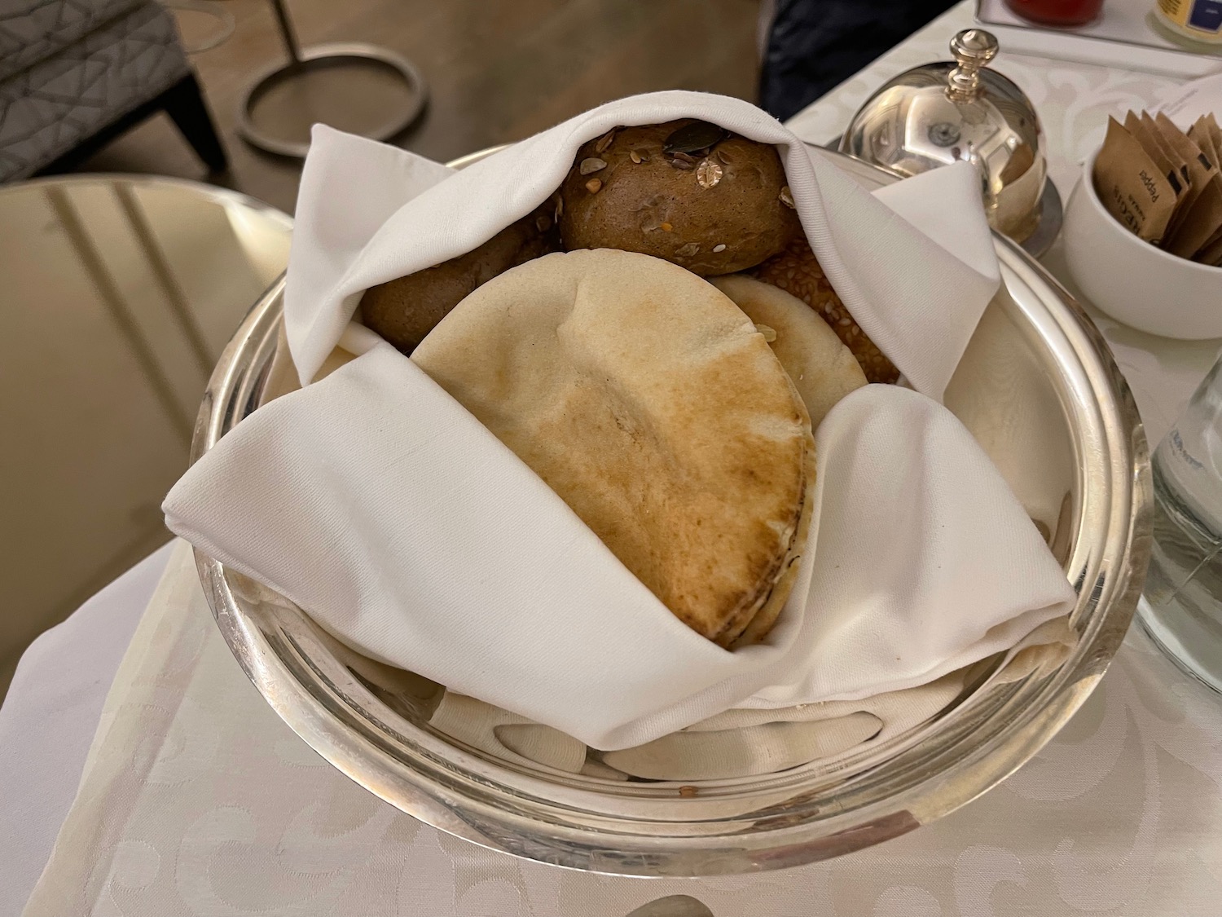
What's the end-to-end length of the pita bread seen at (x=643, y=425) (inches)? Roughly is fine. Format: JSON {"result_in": 5}
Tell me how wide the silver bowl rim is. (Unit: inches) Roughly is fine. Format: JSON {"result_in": 10}
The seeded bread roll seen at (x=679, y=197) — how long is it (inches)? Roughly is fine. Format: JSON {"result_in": 3}
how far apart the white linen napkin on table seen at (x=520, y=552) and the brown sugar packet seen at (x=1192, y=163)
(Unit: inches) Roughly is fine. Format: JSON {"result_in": 13}
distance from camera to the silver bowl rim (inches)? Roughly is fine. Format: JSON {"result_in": 14}
